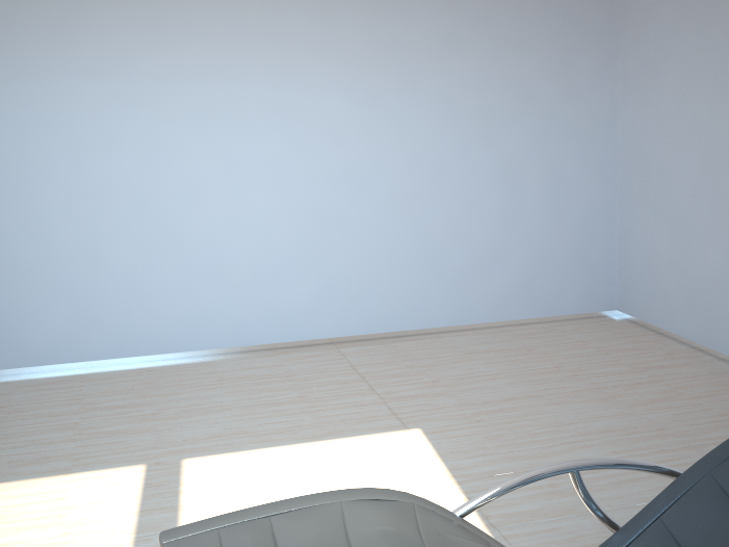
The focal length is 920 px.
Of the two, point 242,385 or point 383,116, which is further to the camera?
point 383,116

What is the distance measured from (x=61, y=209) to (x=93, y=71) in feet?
3.00

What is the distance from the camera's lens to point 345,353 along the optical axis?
6440 millimetres

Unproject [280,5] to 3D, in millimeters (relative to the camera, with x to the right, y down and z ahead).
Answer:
(-568, -1809, 6217)

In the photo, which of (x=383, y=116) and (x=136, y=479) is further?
(x=383, y=116)

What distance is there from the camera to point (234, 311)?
650cm

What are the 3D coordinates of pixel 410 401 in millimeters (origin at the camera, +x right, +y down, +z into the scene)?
(266, 740, 5344)

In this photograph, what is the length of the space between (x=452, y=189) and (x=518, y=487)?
4315mm

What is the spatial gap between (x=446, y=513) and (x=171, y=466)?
2.38m

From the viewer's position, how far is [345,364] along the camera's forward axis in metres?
6.16

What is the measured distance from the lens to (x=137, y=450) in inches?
188

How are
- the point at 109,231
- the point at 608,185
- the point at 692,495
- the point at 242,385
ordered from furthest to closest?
the point at 608,185, the point at 109,231, the point at 242,385, the point at 692,495

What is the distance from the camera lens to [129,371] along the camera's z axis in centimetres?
618

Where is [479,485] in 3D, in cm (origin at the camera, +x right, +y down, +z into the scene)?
(52, 95, 416)

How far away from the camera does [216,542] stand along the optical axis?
2228 millimetres

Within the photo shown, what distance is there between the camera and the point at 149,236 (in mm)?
6274

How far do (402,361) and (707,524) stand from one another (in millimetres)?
3740

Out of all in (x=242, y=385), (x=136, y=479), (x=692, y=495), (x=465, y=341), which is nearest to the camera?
(x=692, y=495)

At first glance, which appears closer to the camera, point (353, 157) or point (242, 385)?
point (242, 385)

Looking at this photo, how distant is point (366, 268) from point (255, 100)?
1.43 m

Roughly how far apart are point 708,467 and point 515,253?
435cm

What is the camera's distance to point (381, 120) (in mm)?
6522

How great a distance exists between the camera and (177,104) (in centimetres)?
617
